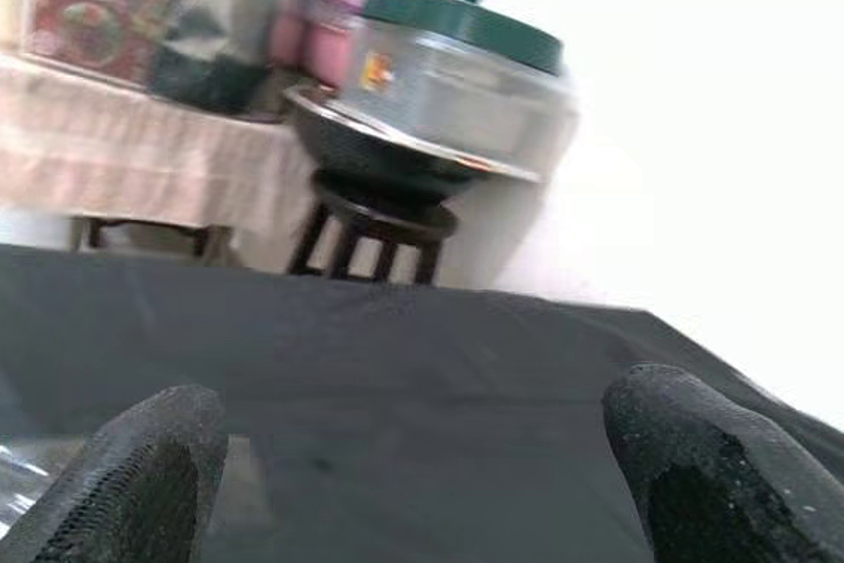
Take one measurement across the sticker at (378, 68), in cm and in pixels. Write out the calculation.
Real span ≈ 5.0 cm
Edge pixels: (374, 91), (381, 53)
Span in pixels = √((381 - 374)² + (91 - 53)²) = 39 px
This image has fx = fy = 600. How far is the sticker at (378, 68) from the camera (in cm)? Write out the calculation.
Depth = focal length × real span / span in pixels = 600 × 5.0 / 39 = 76.9 cm
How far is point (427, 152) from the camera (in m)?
0.78
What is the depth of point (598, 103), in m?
0.82
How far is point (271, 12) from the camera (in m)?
0.94
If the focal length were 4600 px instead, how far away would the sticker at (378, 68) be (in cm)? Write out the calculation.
Depth = focal length × real span / span in pixels = 4600 × 5.0 / 39 = 589.7 cm
